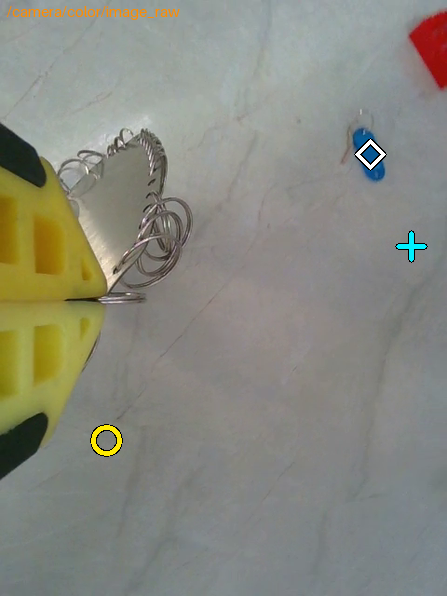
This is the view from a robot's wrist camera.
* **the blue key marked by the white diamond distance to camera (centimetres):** 31.6
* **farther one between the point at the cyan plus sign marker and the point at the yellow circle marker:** point at the cyan plus sign marker
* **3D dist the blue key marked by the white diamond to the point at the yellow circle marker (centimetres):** 30.5
